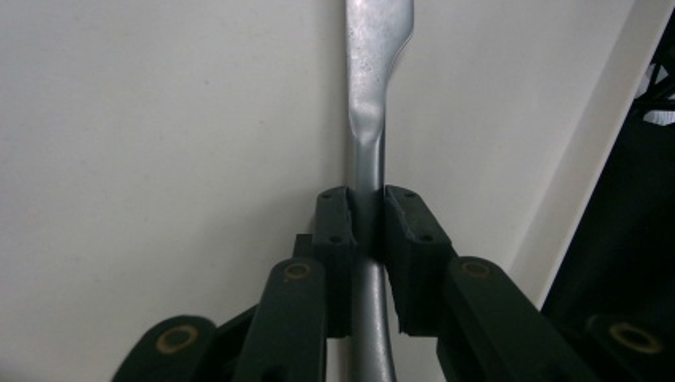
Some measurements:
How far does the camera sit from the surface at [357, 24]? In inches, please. 3.8
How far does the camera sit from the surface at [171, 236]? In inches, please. 3.8
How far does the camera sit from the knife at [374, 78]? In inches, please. 3.8
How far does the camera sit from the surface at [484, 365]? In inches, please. 2.0
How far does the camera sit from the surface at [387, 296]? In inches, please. 4.1
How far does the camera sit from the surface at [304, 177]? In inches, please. 4.4
